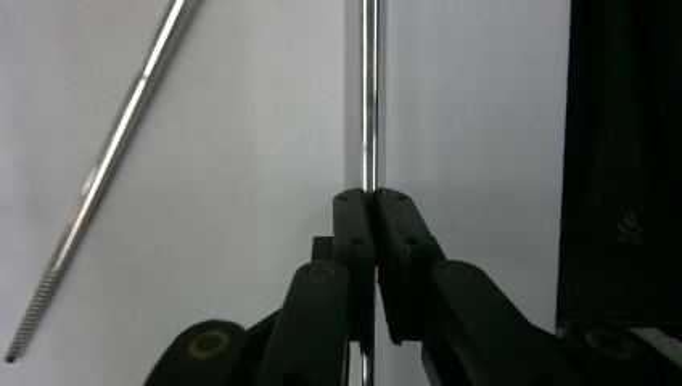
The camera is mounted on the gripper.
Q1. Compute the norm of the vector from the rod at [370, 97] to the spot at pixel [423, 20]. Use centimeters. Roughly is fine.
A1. 3 centimeters

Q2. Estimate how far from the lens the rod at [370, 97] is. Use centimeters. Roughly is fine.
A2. 11 centimeters

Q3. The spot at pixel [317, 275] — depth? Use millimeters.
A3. 67 millimeters

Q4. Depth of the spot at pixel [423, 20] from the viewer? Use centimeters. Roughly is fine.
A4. 11 centimeters

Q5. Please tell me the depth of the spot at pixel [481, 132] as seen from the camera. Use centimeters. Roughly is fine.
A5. 11 centimeters

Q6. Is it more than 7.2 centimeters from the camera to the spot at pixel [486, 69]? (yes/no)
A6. yes

